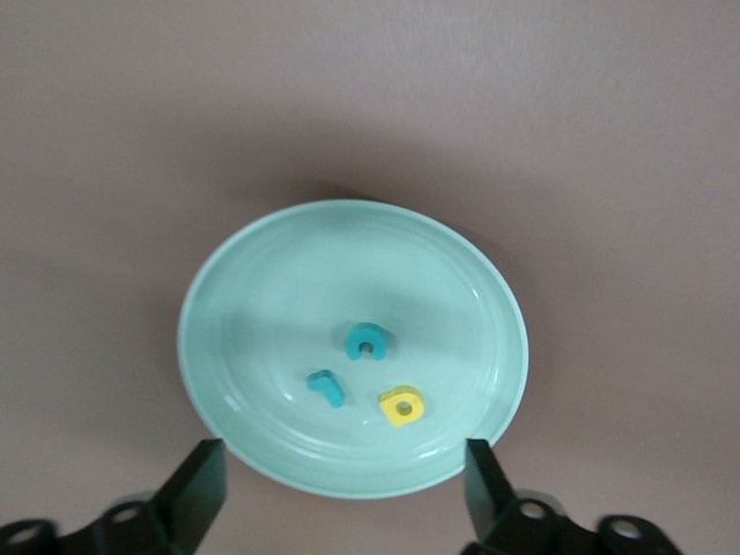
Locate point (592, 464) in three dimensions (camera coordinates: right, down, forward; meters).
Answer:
(0.153, 0.127, 0.310)

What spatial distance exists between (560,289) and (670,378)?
99 mm

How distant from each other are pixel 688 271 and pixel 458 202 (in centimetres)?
13.8

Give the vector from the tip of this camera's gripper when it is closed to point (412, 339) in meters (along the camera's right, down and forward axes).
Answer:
(0.034, -0.028, 0.108)

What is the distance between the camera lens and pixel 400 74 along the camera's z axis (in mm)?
218

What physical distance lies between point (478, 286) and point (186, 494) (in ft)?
0.586

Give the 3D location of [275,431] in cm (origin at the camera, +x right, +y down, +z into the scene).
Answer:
(-6.5, 10.0, 29.8)

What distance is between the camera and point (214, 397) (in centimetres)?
27.6

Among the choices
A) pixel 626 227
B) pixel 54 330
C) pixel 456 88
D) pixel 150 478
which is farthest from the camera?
pixel 150 478

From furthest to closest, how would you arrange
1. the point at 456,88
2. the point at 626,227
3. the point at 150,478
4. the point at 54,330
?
1. the point at 150,478
2. the point at 54,330
3. the point at 626,227
4. the point at 456,88

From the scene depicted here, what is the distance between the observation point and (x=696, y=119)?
22.0cm

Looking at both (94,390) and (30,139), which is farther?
(94,390)

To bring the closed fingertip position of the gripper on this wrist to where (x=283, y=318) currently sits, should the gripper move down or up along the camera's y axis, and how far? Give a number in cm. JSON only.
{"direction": "up", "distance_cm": 4.1}

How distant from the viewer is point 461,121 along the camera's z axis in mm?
226

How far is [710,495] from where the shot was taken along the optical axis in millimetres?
316

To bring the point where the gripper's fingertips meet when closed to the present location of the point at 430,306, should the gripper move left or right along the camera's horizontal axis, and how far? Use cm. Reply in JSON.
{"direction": "right", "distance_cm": 4.4}

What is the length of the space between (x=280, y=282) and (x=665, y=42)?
22.7 centimetres

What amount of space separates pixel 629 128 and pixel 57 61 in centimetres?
28.9

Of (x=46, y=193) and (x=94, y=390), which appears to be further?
(x=94, y=390)

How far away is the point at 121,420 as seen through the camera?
31.4 centimetres

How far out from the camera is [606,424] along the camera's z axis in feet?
0.970

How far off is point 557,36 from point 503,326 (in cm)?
14.8

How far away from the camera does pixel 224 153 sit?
0.237 m

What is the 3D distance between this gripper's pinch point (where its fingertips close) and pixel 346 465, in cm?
15.0

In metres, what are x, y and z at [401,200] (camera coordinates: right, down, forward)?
(0.015, -0.044, 0.244)

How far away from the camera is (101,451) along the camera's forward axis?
32.6 cm

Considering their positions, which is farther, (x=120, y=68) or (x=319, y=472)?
(x=319, y=472)
